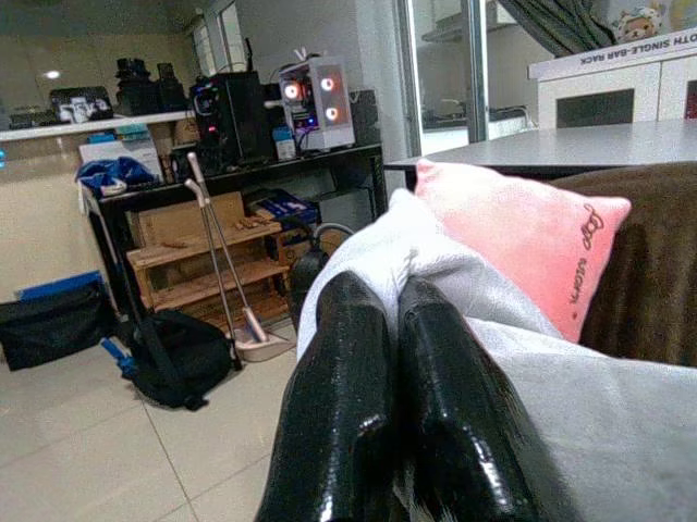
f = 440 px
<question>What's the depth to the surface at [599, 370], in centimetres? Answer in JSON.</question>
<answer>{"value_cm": 7.9}</answer>
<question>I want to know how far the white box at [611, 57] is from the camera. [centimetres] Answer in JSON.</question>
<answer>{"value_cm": 120.4}</answer>
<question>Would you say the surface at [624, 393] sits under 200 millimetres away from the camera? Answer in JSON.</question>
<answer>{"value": true}</answer>
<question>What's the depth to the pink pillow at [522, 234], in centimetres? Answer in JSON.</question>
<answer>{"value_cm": 51.9}</answer>
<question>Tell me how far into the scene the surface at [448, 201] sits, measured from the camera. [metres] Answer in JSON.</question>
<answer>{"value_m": 0.566}</answer>
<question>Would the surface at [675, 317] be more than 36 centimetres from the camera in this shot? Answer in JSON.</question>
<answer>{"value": true}</answer>
